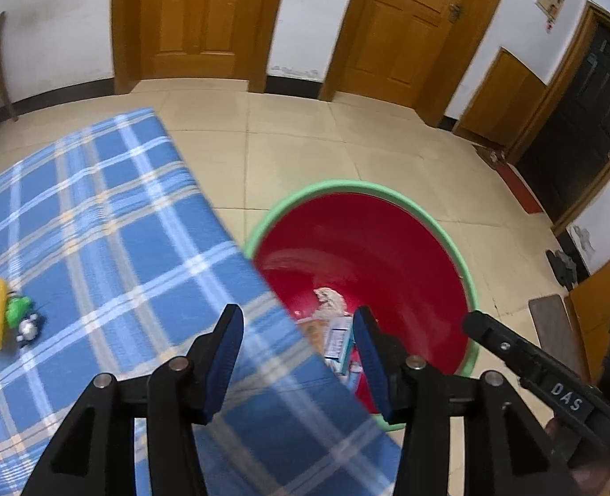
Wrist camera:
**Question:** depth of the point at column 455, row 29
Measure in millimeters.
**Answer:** 1259mm

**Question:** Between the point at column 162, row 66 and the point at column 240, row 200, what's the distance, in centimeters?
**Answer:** 130.0cm

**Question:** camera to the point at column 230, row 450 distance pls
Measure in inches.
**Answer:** 4.5in

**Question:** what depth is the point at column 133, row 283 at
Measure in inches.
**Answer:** 6.1in

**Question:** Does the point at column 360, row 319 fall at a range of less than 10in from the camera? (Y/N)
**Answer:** Y

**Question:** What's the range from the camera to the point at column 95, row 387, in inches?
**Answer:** 2.1in

